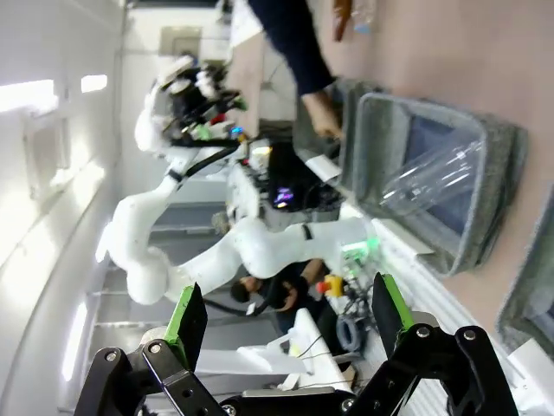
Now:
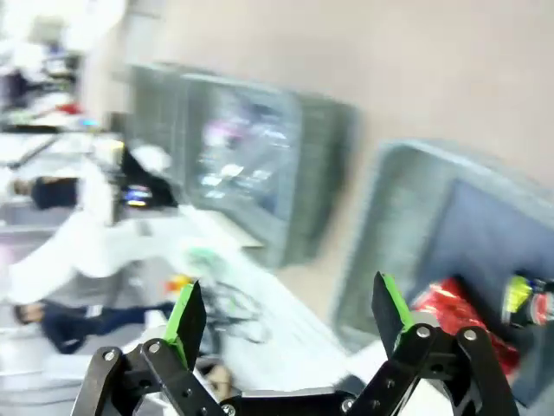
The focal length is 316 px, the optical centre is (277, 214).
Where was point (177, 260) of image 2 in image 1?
[334, 262]
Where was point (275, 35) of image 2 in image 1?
[442, 57]
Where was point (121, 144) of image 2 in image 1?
[270, 149]
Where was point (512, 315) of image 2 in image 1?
out of view
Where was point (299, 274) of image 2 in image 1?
[466, 280]
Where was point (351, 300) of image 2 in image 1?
[515, 303]
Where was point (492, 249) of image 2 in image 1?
out of view
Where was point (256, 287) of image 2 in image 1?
[413, 292]
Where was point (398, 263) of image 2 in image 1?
out of view
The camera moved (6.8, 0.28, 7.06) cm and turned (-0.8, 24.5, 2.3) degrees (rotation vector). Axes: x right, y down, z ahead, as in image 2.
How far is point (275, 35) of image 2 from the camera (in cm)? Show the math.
Same point in image 1: (442, 57)
Lens distortion: too large to triangulate
Estimated depth ≈ 46.7 cm
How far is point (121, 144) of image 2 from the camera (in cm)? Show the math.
Same point in image 1: (270, 149)
Lens distortion: too large to triangulate
Estimated depth ≈ 165.0 cm
